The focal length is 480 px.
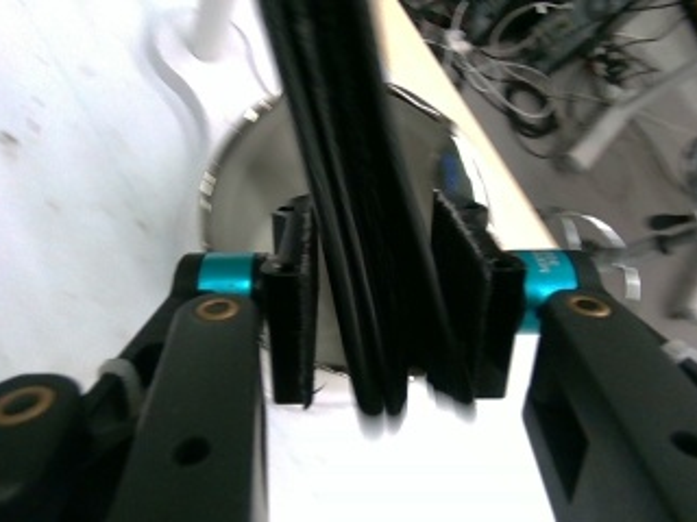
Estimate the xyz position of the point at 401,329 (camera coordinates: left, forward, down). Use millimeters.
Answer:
(-11, 96, 14)

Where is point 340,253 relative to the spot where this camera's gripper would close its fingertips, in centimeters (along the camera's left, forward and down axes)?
(0.8, -2.2, -0.8)

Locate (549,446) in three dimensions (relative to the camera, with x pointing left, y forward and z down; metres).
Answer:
(-0.032, 0.075, 0.029)

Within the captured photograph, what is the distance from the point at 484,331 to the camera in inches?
3.46

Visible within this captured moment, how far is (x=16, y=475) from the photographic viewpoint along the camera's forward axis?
4.7cm

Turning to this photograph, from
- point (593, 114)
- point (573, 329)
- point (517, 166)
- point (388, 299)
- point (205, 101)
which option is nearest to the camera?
point (573, 329)

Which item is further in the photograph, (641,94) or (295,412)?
(641,94)

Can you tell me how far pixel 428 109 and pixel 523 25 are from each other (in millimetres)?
1455

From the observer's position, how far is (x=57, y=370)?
0.209 metres

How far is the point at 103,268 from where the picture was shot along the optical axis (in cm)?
22.9

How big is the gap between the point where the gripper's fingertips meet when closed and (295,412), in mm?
158

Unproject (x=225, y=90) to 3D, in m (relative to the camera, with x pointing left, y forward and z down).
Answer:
(0.072, 0.273, -0.099)

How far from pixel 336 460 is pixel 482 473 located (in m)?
0.096

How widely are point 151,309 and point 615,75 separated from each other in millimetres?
1872

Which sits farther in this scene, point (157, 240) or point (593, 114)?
point (593, 114)

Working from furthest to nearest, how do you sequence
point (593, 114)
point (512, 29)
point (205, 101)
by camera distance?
point (593, 114) → point (512, 29) → point (205, 101)

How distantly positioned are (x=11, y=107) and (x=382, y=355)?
246 millimetres

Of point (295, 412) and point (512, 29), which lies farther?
point (512, 29)

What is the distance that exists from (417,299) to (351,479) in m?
0.189

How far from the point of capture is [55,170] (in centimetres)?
23.4

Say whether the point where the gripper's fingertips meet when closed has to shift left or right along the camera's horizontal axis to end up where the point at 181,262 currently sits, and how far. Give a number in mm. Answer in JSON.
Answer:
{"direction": "left", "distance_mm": 38}

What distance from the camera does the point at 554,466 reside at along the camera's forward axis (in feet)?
0.242

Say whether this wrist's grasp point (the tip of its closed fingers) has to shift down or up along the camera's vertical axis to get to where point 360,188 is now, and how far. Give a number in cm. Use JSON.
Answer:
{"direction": "up", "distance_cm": 2.0}

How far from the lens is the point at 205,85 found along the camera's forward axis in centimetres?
26.9

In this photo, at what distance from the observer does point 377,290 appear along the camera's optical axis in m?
0.092

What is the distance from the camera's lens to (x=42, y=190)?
22.9 cm

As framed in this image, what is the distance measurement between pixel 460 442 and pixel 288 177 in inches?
7.44
